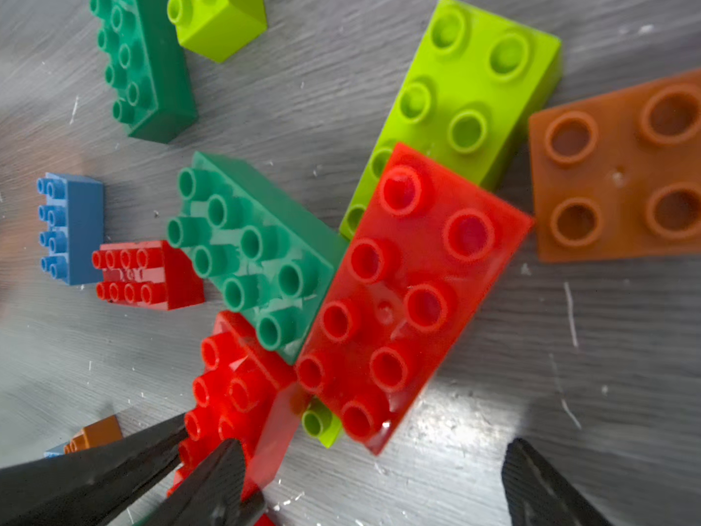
**Question:** Which way along the image's horizontal axis does the blue brick at pixel (72, 209) need to go to meet the orange square brick at pixel (628, 150)? Choose left or right.
a. right
b. left
**Answer:** a

**Question:** is the blue brick at pixel (72, 209) narrow enough for a gripper opening of 1.6 centimeters?
a. Yes
b. No
**Answer:** b

**Question:** The orange square brick at pixel (628, 150) is where the blue brick at pixel (72, 209) needs to go. Does it have to move closer to the camera or farther from the camera?
a. closer
b. farther
**Answer:** a

